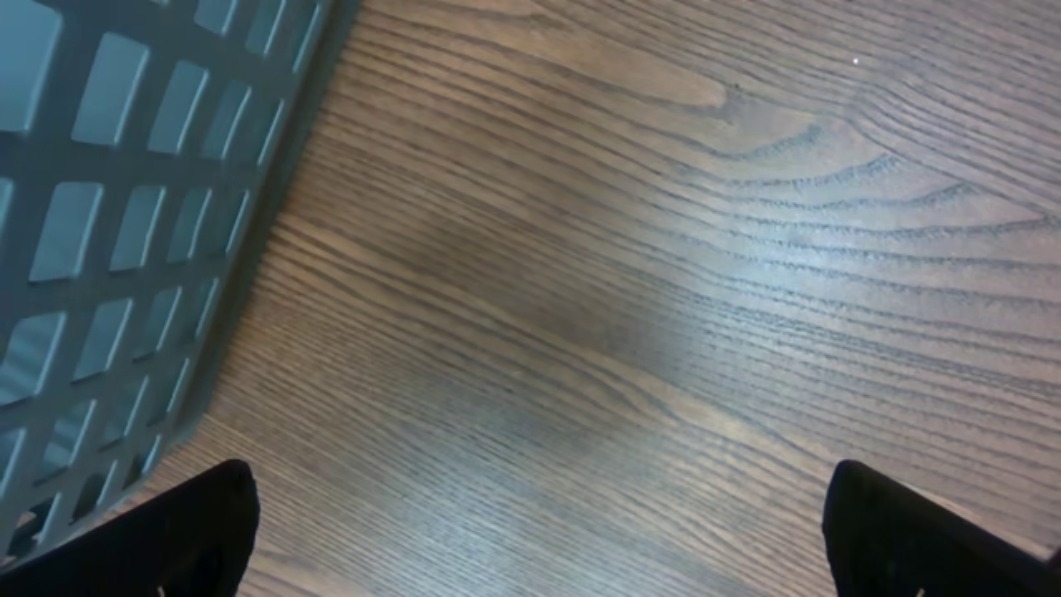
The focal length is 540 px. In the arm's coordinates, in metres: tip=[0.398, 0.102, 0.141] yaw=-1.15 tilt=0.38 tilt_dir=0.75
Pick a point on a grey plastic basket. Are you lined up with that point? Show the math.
Grey plastic basket: at (159, 90)
Going straight down, the gripper lands at: (573, 344)
Error right in the image ~ -0.105 m
Error up in the image ~ 0.083 m
Image right, in the arm's axes = (cos(yaw), sin(yaw)) = (cos(-1.15), sin(-1.15)) = (0.408, -0.913)
Image up, in the arm's axes = (-sin(yaw), cos(yaw)) = (0.913, 0.408)
Move = error right * image right + error up * image up = -0.105 * (0.408, -0.913) + 0.083 * (0.913, 0.408) = (0.033, 0.130) m
Goal = tip + move = (0.398, 0.102) + (0.033, 0.130) = (0.431, 0.232) m
Distance to move = sqrt(0.033**2 + 0.130**2) = 0.134 m
Lined up (within 0.02 m)? 0.134 >= 0.02, so no
